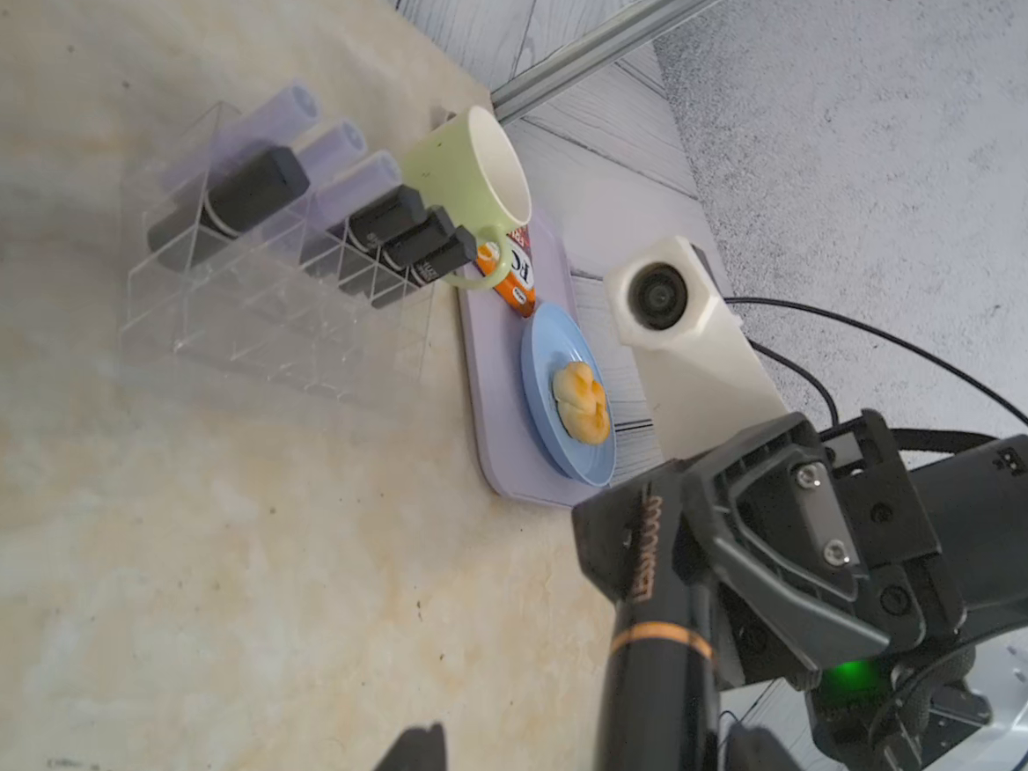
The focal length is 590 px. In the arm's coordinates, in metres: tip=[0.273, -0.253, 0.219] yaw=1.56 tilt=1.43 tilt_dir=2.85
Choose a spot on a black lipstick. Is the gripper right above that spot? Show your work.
Black lipstick: pixel (653, 696)
Spot straight below the gripper: (569, 742)
Offset right in the image ≈ 0.001 m
Offset up in the image ≈ 0.005 m
Image right, in the arm's axes = (cos(yaw), sin(yaw)) = (cos(1.56), sin(1.56)) = (0.011, 1.000)
Image up, in the arm's axes = (-sin(yaw), cos(yaw)) = (-1.000, 0.011)
Move = offset right · image right + offset up · image up = 0.001 · (0.011, 1.000) + 0.005 · (-1.000, 0.011) = (-0.005, 0.001) m
Goal = tip + move = (0.273, -0.253) + (-0.005, 0.001) = (0.268, -0.252) m
Length of the move = √((-0.005)² + 0.001²) = 0.005 m
Lined up (within 0.02 m)? 0.005 < 0.02, so yes
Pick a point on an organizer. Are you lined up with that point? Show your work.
Organizer: pixel (252, 323)
Spot straight below the gripper: (569, 742)
Offset right in the image ≈ 0.001 m
Offset up in the image ≈ 0.219 m
Image right, in the arm's axes = (cos(yaw), sin(yaw)) = (cos(1.56), sin(1.56)) = (0.011, 1.000)
Image up, in the arm's axes = (-sin(yaw), cos(yaw)) = (-1.000, 0.011)
Move = offset right · image right + offset up · image up = 0.001 · (0.011, 1.000) + 0.219 · (-1.000, 0.011) = (-0.219, 0.003) m
Goal = tip + move = (0.273, -0.253) + (-0.219, 0.003) = (0.054, -0.250) m
Length of the move = √((-0.219)² + 0.003²) = 0.219 m
Lined up (within 0.02 m)? 0.219 ≥ 0.02, so no
